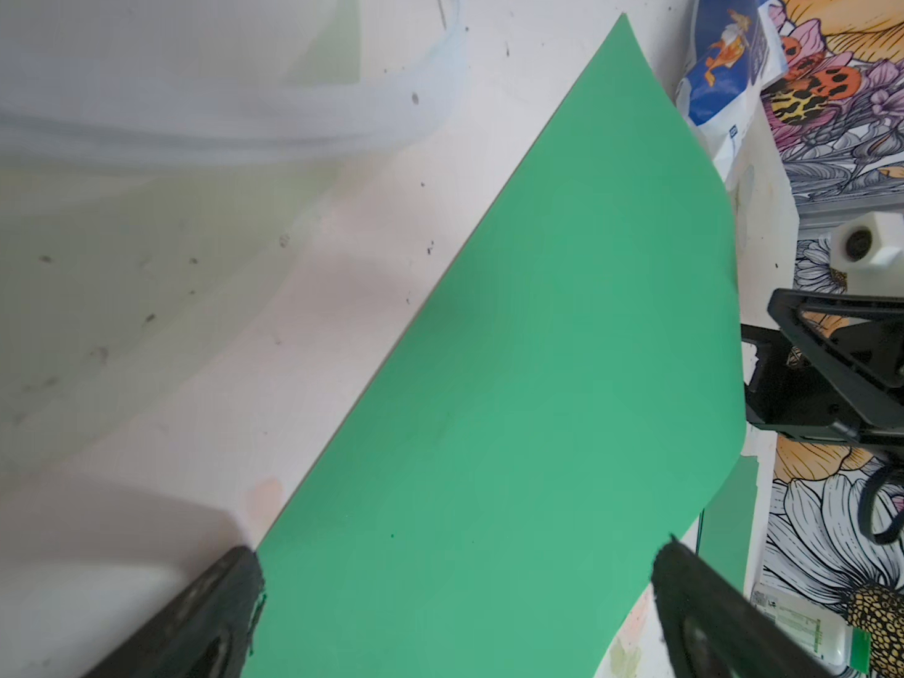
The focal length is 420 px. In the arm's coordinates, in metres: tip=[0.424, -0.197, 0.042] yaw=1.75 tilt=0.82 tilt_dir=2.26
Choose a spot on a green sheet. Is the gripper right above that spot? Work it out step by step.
Green sheet: at (538, 439)
Where the gripper would land: (381, 513)
Error right in the picture ≈ 0.076 m
Error up in the picture ≈ 0.003 m
Picture right, in the arm's axes = (cos(yaw), sin(yaw)) = (cos(1.75), sin(1.75)) = (-0.178, 0.984)
Picture up, in the arm's axes = (-sin(yaw), cos(yaw)) = (-0.984, -0.178)
Move = error right × picture right + error up × picture up = 0.076 × (-0.178, 0.984) + 0.003 × (-0.984, -0.178) = (-0.016, 0.074) m
Target = tip + move = (0.424, -0.197) + (-0.016, 0.074) = (0.408, -0.123) m
Length of the move = √((-0.016)² + 0.074²) = 0.076 m
Lined up (within 0.02 m)? 0.076 ≥ 0.02, so no
